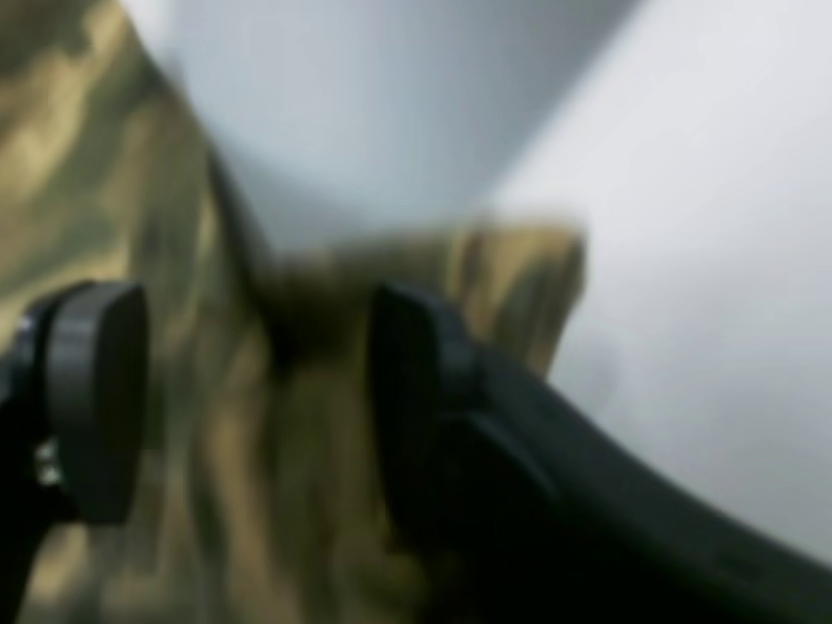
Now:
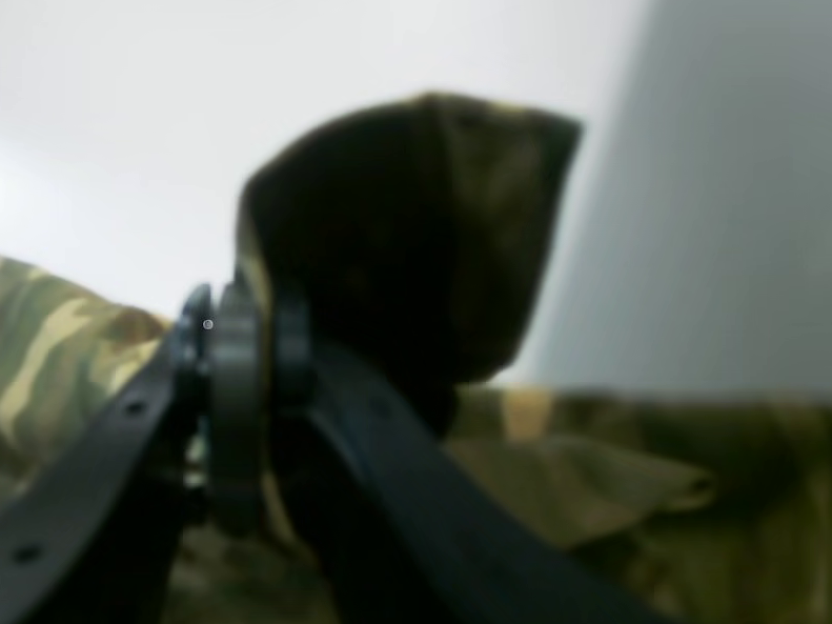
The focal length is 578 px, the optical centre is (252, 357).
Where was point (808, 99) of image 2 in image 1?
out of view
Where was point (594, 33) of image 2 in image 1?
out of view
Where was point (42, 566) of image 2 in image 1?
on the gripper
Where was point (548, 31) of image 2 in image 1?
out of view
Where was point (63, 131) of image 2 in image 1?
out of view
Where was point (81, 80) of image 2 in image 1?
out of view
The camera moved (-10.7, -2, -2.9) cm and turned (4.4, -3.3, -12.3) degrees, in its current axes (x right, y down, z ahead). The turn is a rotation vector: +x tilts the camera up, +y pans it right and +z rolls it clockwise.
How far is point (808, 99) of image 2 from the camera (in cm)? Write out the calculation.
Same point in image 1: out of view, so can't triangulate
Estimated depth: about 18.6 cm
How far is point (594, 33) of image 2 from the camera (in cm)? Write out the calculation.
Same point in image 1: out of view, so can't triangulate
Estimated depth: about 21.9 cm
